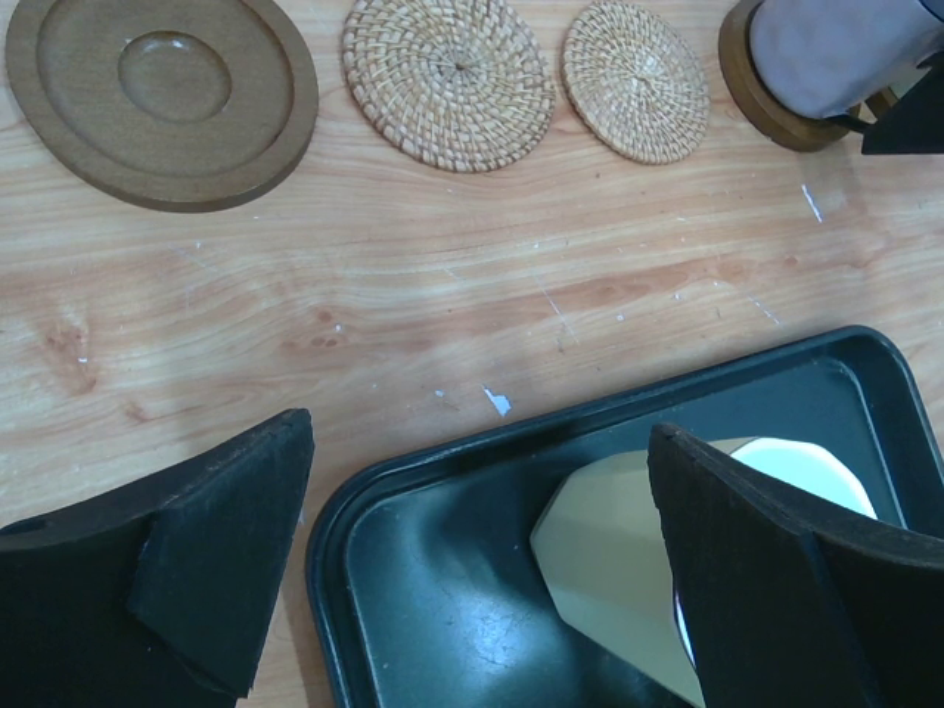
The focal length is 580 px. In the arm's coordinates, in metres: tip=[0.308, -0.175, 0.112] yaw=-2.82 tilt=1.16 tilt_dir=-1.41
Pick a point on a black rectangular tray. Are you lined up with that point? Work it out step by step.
Black rectangular tray: pixel (385, 592)
Spot straight below the gripper: (412, 454)
Error right in the image ≈ -0.002 m
Error up in the image ≈ -0.052 m
Image right, in the arm's axes = (cos(yaw), sin(yaw)) = (cos(-2.82), sin(-2.82)) = (-0.949, -0.316)
Image up, in the arm's axes = (-sin(yaw), cos(yaw)) = (0.316, -0.949)
Move = error right × image right + error up × image up = -0.002 × (-0.949, -0.316) + (-0.052) × (0.316, -0.949) = (-0.015, 0.050) m
Target = tip + move = (0.308, -0.175) + (-0.015, 0.050) = (0.293, -0.125) m
Distance to move = √((-0.015)² + 0.050²) = 0.052 m
Lined up (within 0.02 m)? 0.052 ≥ 0.02, so no
